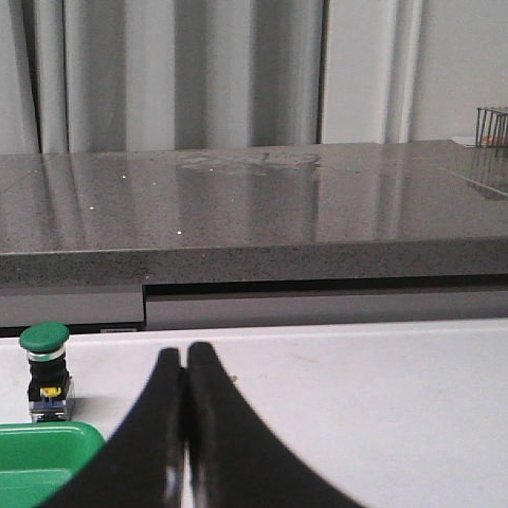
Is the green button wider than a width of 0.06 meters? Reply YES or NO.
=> NO
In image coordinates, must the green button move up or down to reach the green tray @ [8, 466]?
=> down
